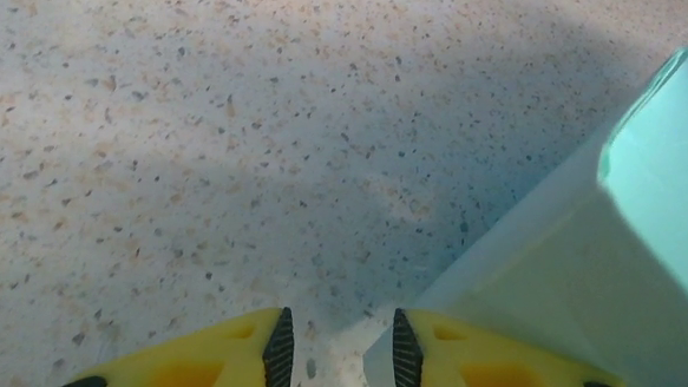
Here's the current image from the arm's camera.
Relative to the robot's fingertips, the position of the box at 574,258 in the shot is higher.
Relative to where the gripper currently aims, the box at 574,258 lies 1.3 inches right and 1.2 inches up.
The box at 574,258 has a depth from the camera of 2.6 inches.
